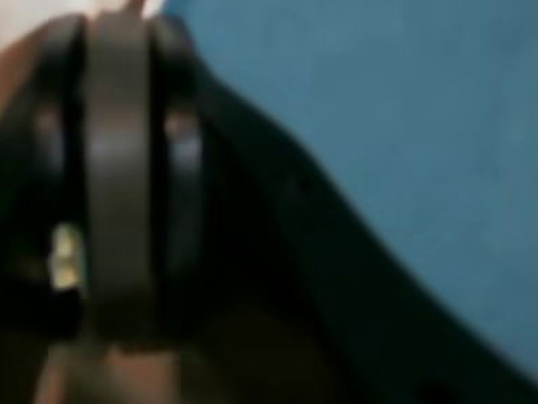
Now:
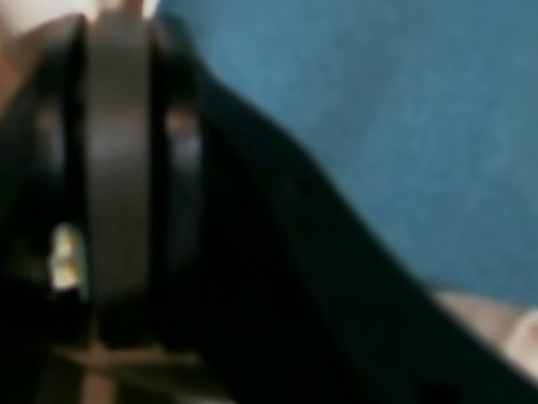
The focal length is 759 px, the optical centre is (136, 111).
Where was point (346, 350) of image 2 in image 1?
on the gripper
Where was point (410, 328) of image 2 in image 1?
on the gripper
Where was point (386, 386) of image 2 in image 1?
on the gripper
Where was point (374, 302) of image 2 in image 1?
on the gripper
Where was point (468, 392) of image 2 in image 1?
on the gripper
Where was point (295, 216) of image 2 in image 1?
on the gripper
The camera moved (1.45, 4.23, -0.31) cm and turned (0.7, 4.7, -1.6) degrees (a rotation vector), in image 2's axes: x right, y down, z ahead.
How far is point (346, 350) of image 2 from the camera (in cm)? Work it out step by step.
Match in image 1: it moves with the camera, so can't triangulate
Estimated depth ≈ 6.1 cm
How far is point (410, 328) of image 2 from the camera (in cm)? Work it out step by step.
Match in image 1: it moves with the camera, so can't triangulate
Estimated depth ≈ 6.3 cm
